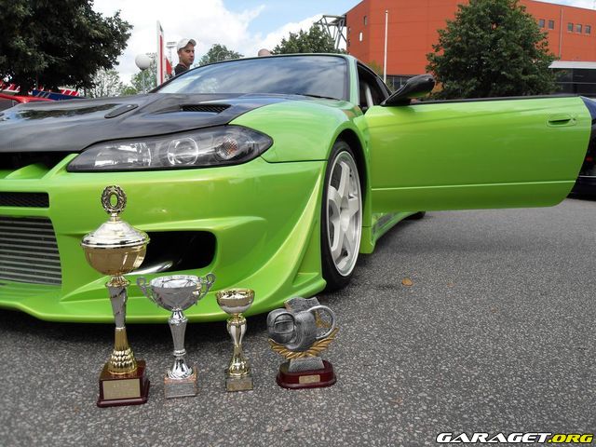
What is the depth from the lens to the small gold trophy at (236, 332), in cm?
107.7
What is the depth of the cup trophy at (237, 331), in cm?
107.7
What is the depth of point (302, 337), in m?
1.07
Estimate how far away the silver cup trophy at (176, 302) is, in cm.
104.8
